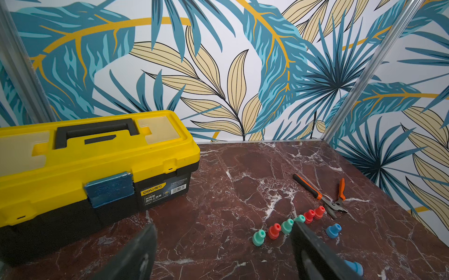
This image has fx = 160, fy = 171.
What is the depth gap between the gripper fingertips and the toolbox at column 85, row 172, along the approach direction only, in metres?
That'd be 0.136 m.
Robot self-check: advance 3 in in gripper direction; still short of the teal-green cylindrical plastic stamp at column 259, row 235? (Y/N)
Y
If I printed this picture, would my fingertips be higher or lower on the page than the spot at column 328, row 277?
In the picture, the fingertips appear higher than the spot at column 328, row 277.
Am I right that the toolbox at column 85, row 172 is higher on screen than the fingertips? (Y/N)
Y.
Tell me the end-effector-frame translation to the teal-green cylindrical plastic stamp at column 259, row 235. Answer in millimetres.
The gripper should go 83 mm right, 268 mm down and 171 mm forward.
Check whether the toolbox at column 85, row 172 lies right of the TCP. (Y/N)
N
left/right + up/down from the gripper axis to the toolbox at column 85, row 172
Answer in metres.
The sideways and vertical offset from the gripper's axis to the toolbox at column 85, row 172 is 0.219 m left and 0.067 m down.
